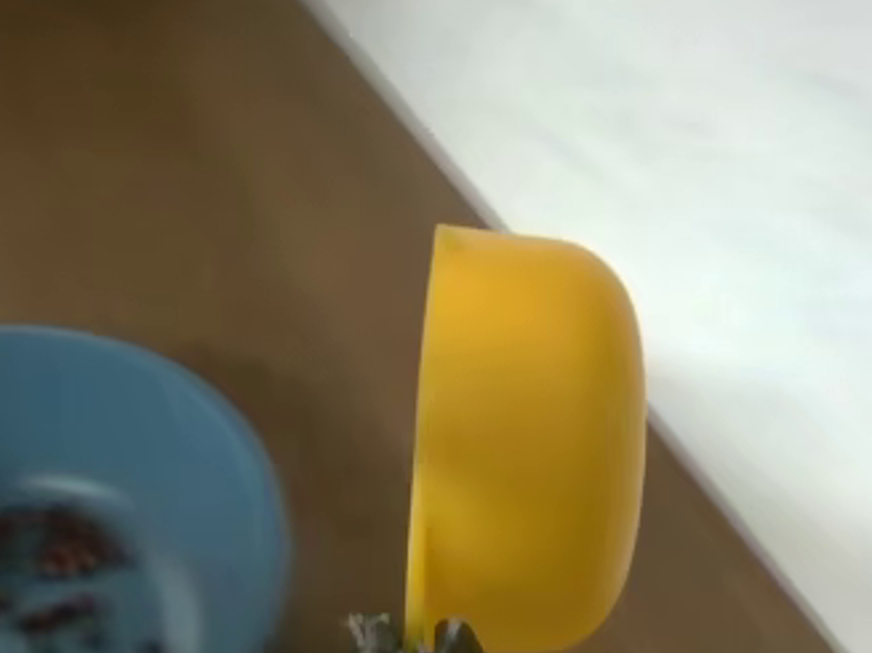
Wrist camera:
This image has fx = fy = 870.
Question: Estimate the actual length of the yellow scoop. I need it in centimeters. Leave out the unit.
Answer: 5.7

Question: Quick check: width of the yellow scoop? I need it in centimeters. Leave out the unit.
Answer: 3.0

